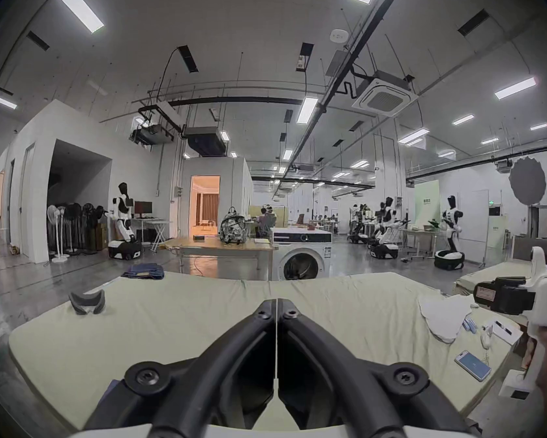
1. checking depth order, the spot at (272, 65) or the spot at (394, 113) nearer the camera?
the spot at (394, 113)
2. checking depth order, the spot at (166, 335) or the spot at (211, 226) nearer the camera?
the spot at (166, 335)
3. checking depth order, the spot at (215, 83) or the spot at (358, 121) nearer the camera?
the spot at (215, 83)
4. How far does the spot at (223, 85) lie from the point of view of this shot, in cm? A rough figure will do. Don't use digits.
five hundred centimetres
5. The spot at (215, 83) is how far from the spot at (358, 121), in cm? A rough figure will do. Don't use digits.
six hundred fourteen centimetres
